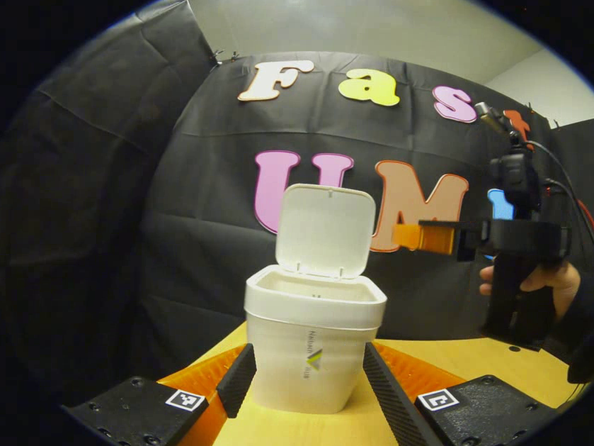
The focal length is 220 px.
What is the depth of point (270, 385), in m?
0.30
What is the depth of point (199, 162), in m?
0.67
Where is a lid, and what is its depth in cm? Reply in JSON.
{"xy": [326, 230], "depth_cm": 44.4}
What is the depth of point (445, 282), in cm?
63.5
